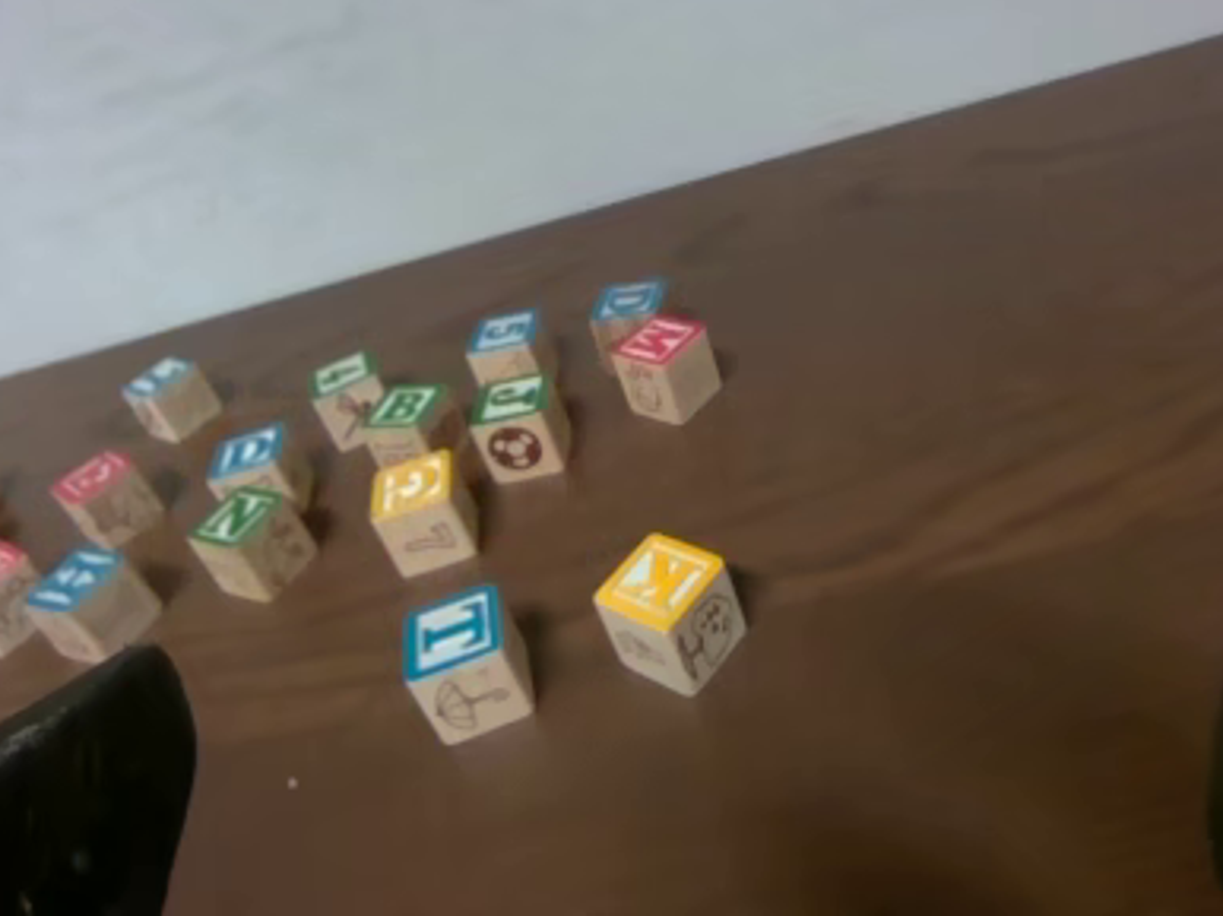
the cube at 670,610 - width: 4.1cm
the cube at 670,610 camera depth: 29.1cm
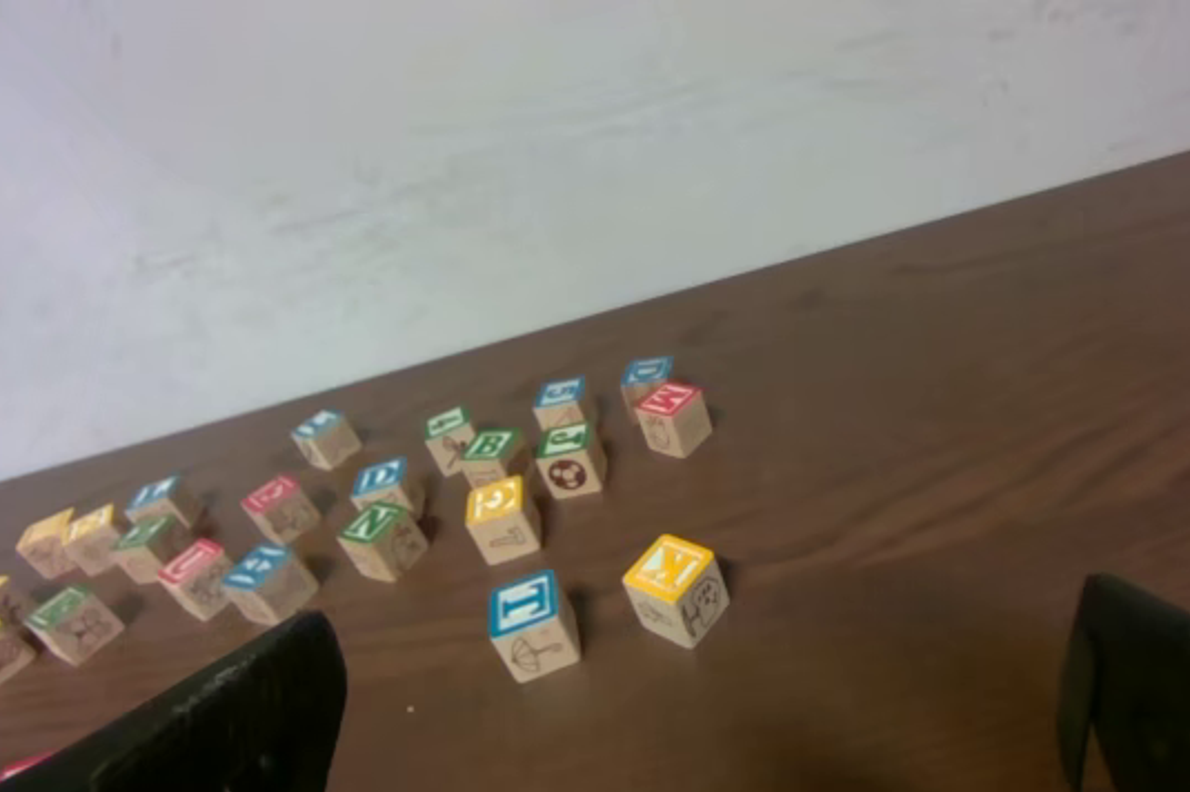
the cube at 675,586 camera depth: 29.2cm
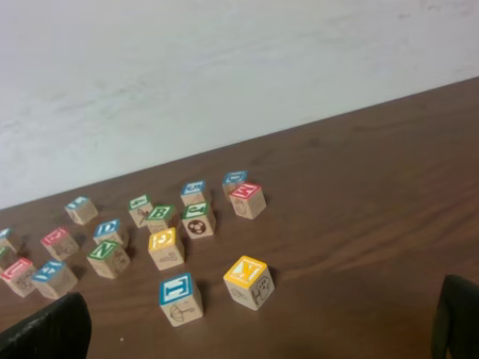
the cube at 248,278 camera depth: 29.4cm
